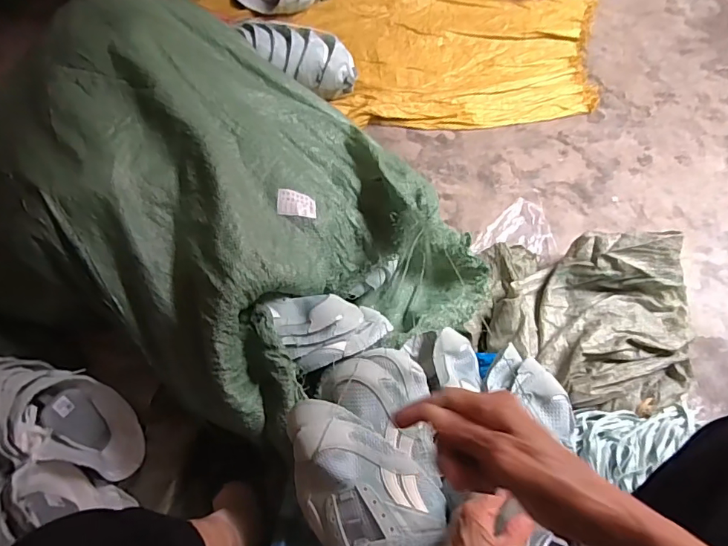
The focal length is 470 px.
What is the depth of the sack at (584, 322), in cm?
87.9
